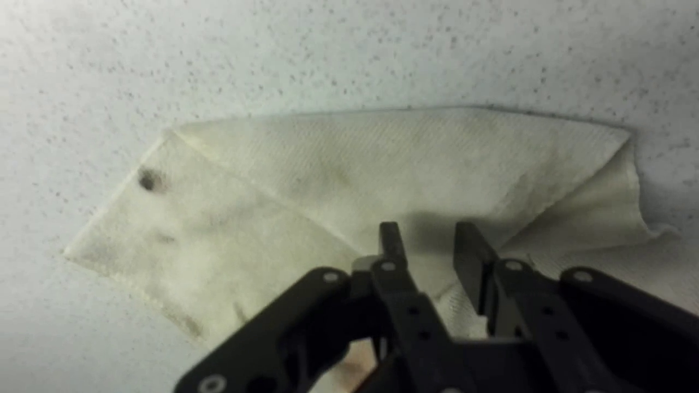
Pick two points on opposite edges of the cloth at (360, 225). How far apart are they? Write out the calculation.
Real size ≈ 31.0 cm
Edge pixels: (76, 237), (640, 214)
Size in the image = √((640 − 76)² + (237 − 214)²) = 564 px
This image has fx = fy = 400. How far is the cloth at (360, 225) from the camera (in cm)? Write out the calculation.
Distance = focal length × real size / size in the image = 400 × 31.0 / 564 = 22.0 cm
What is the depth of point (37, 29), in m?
0.193
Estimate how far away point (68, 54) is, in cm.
19.7
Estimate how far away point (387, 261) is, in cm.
13.0
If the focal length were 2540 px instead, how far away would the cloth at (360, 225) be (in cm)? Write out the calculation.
Distance = focal length × real size / size in the image = 2540 × 31.0 / 564 = 139.6 cm
